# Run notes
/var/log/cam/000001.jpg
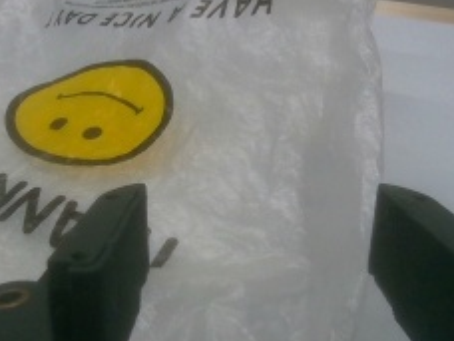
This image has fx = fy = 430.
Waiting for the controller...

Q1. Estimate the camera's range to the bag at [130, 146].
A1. Looks like 26 centimetres.

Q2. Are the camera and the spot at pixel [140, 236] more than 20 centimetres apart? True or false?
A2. false

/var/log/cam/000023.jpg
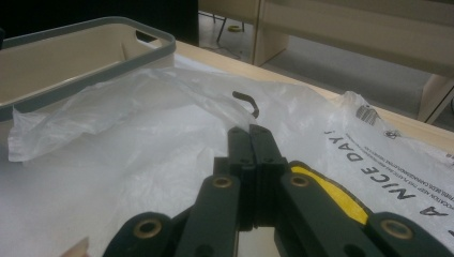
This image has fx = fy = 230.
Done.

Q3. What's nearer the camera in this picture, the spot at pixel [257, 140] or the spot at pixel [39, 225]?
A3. The spot at pixel [257, 140], I think.

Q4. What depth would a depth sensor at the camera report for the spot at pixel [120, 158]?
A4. That's 29 centimetres.

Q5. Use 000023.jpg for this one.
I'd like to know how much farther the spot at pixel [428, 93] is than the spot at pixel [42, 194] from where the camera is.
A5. 127 centimetres, approximately.

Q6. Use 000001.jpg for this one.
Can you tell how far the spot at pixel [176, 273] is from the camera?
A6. It's roughly 20 centimetres from the lens.

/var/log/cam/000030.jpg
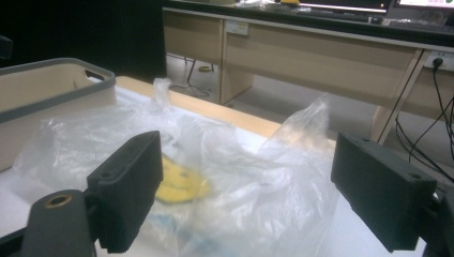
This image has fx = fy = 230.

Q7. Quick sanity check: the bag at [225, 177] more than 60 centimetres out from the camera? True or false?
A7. false

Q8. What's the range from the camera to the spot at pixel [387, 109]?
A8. The camera is 139 centimetres from the spot at pixel [387, 109].

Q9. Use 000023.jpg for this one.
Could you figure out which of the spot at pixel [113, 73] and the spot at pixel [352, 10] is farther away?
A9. The spot at pixel [352, 10], it's more distant.

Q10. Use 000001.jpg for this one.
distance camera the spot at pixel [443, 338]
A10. The depth is 7 centimetres.

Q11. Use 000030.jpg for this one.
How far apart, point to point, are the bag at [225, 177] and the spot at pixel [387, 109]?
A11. It's about 150 centimetres.

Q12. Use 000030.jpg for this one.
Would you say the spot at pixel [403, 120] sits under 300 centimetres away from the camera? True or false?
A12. true

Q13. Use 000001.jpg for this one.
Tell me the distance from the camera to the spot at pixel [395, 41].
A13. It's roughly 37 centimetres from the lens.

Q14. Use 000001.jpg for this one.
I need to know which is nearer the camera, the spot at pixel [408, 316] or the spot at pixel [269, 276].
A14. The spot at pixel [408, 316] is the nearer one.

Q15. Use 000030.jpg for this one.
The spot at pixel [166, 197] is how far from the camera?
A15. The depth is 24 centimetres.

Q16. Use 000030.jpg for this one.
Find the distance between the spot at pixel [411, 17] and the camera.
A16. Roughly 141 centimetres from the viewpoint.

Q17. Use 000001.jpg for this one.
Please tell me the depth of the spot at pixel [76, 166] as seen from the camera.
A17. It's roughly 25 centimetres from the lens.

